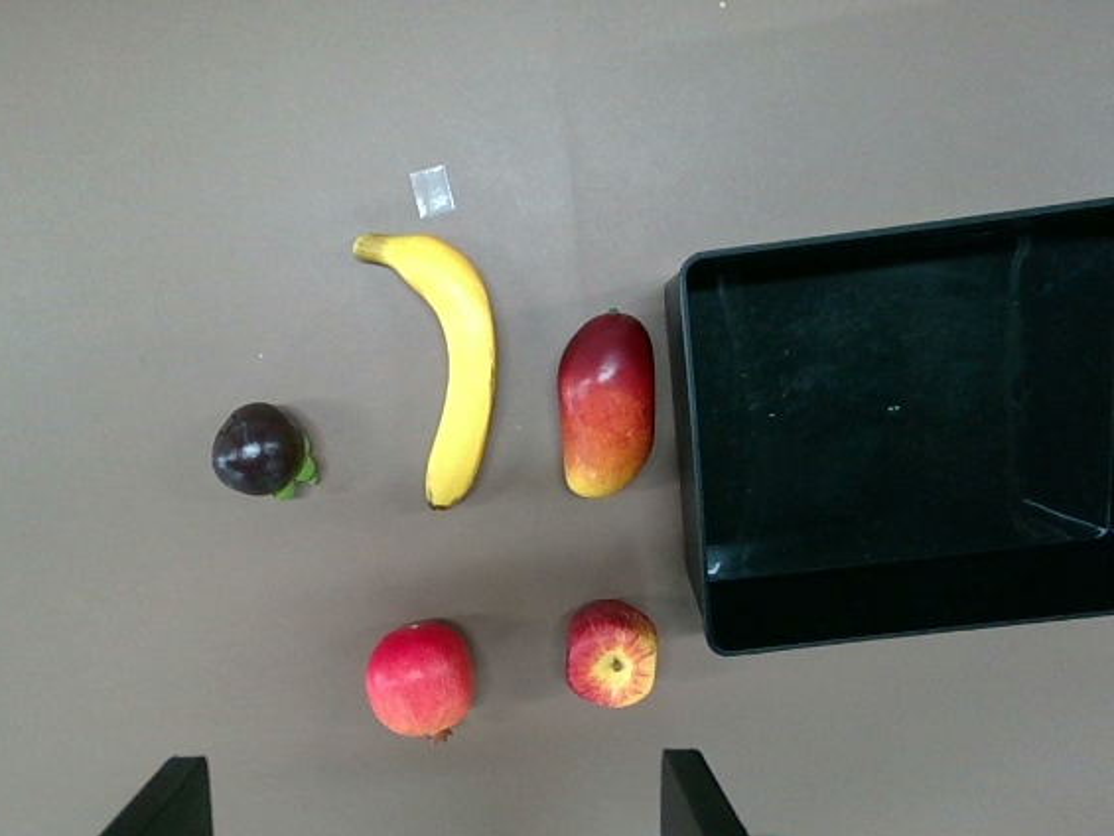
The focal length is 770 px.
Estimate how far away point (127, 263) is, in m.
0.524
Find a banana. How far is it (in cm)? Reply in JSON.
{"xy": [428, 265], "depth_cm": 49.2}
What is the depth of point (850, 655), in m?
0.570
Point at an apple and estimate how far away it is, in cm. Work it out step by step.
Position in the image: (612, 639)
Edges: (608, 706), (615, 600)
Apparent size = √((615 - 608)² + (706 - 600)²) = 106 px
Actual size ≈ 7.2 cm
Distance = focal length × actual size / apparent size = 770 × 7.2 / 106 = 52.3 cm
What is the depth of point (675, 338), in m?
0.469
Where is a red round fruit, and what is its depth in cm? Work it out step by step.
Position in the image: (418, 675)
Edges: (419, 622), (419, 736)
Apparent size = 736 - 622 = 114 px
Actual size ≈ 7.8 cm
Distance = focal length × actual size / apparent size = 770 × 7.8 / 114 = 52.7 cm
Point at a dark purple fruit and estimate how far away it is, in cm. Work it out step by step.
Position in the image: (261, 452)
Edges: (234, 413), (288, 498)
Apparent size = √((288 - 234)² + (498 - 413)²) = 101 px
Actual size ≈ 6.8 cm
Distance = focal length × actual size / apparent size = 770 × 6.8 / 101 = 51.8 cm
